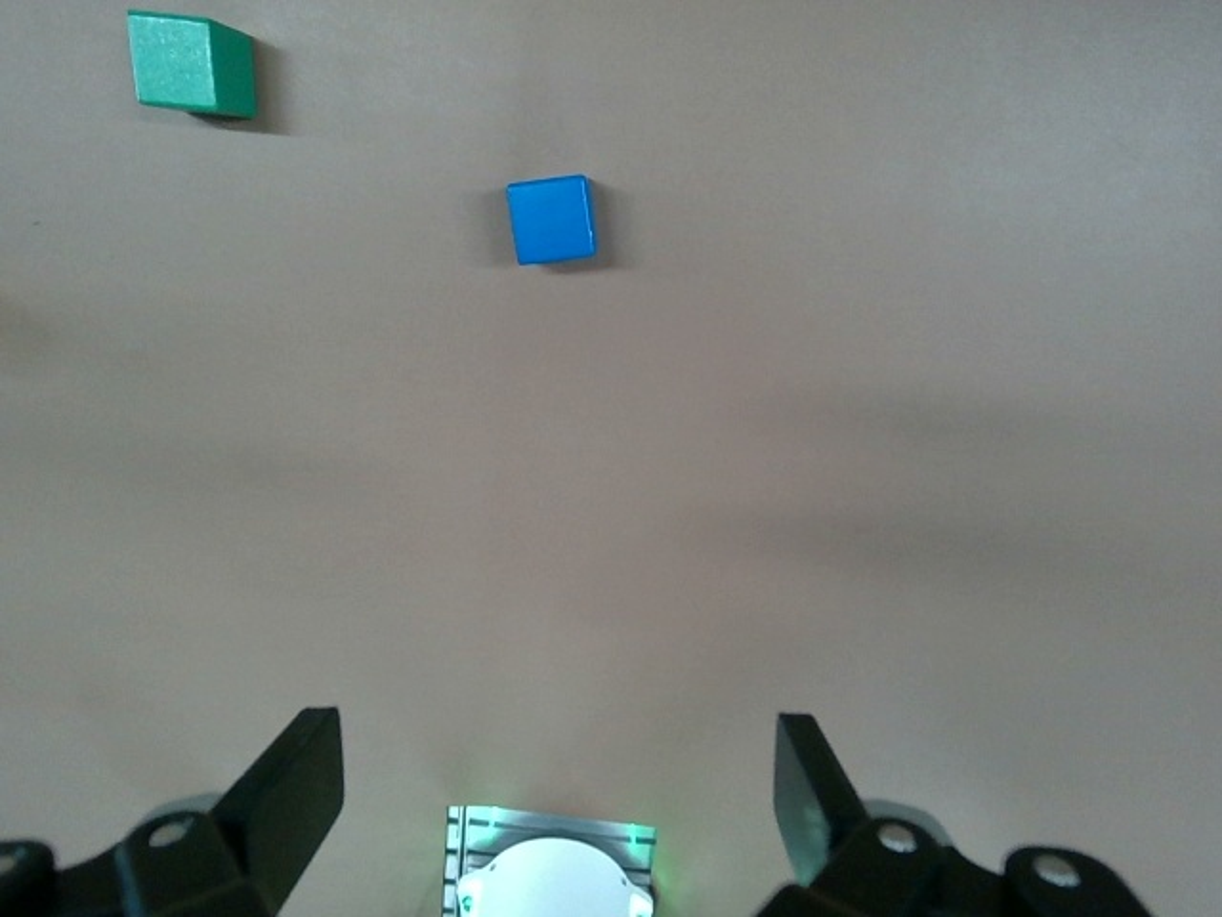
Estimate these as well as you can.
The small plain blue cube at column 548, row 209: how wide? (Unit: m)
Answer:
Something like 0.05 metres.
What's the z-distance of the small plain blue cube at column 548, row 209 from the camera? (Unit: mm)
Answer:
The depth is 460 millimetres.
